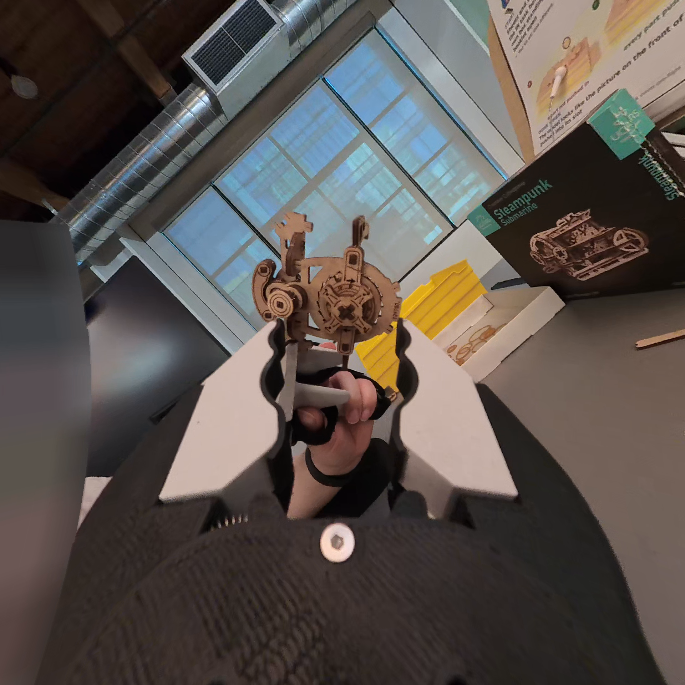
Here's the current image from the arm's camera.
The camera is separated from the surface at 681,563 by 13.4 centimeters.
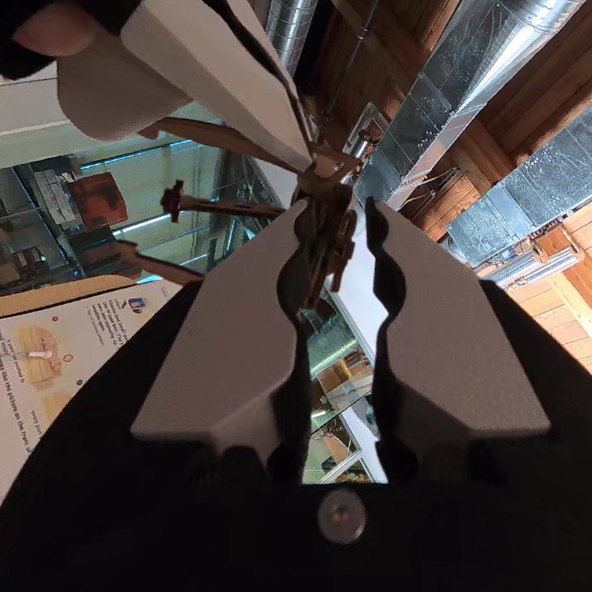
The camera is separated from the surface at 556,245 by 211.8 centimeters.
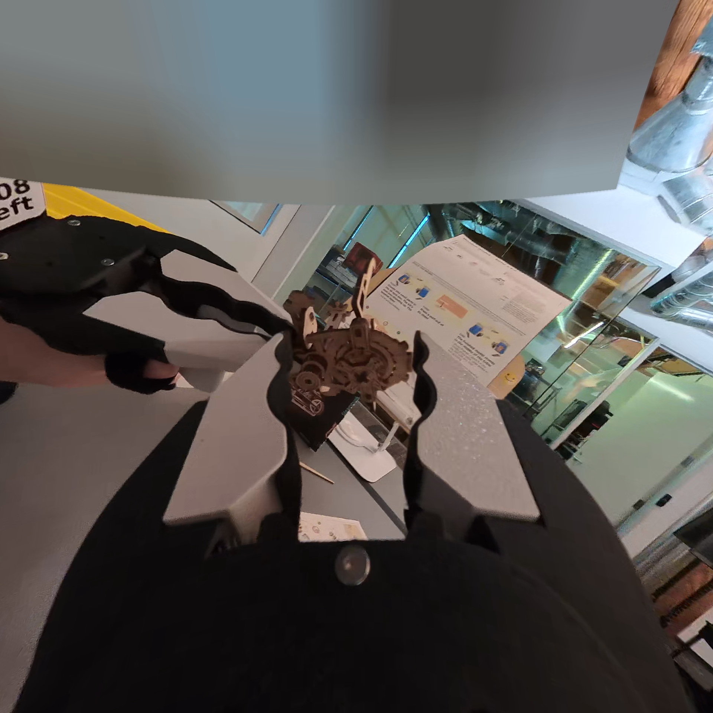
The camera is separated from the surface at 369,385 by 15.7 centimeters.
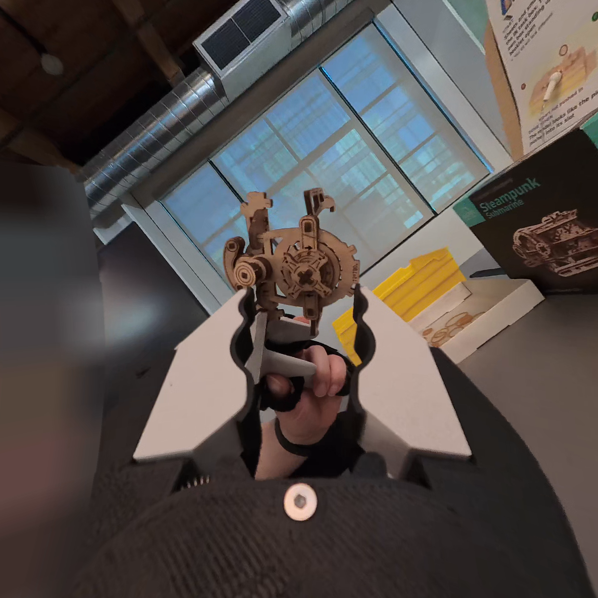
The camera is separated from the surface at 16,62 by 206.6 centimeters.
